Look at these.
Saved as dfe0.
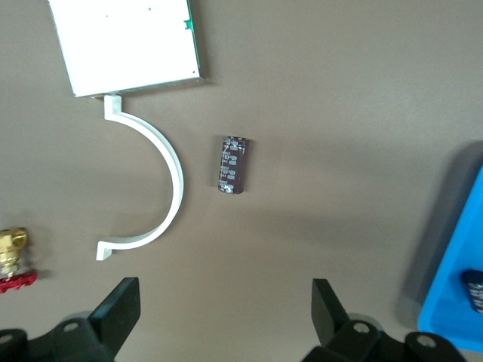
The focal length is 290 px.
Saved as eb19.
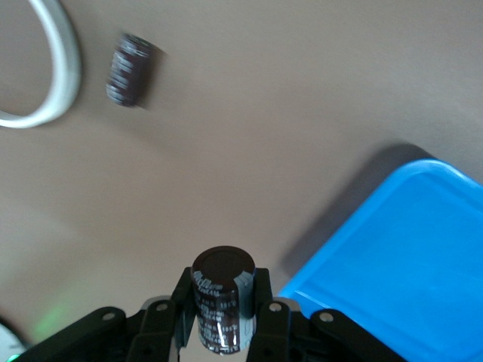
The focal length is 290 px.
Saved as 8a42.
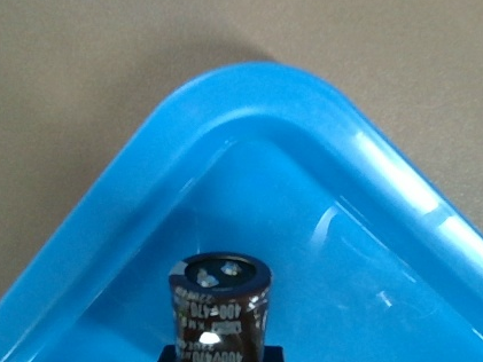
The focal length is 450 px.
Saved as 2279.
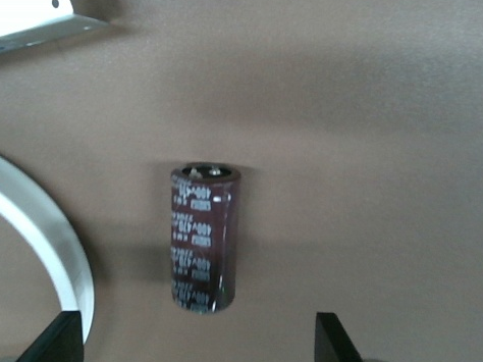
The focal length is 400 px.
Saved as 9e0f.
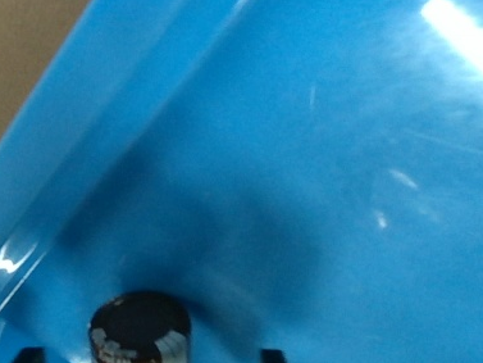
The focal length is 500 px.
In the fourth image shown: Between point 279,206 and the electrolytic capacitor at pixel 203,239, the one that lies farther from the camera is point 279,206.
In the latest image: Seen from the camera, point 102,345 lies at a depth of 132 millimetres.
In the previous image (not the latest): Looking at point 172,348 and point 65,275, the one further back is point 172,348.
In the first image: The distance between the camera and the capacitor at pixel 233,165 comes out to 320 millimetres.
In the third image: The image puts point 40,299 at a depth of 132 millimetres.
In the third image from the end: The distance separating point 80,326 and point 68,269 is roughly 47 millimetres.
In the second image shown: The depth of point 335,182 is 323 millimetres.
